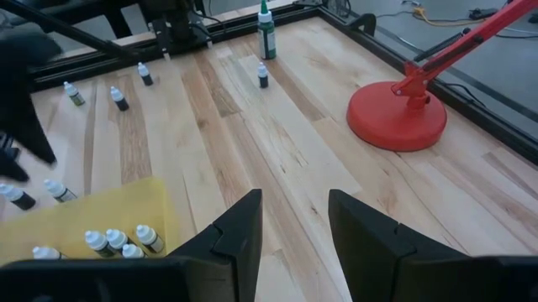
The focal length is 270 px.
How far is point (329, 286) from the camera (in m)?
0.29
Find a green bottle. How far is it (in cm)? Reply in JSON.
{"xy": [266, 23], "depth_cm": 56.4}
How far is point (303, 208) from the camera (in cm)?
35.1
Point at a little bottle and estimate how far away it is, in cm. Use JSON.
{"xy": [150, 239], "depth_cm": 30.8}
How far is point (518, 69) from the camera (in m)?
1.99
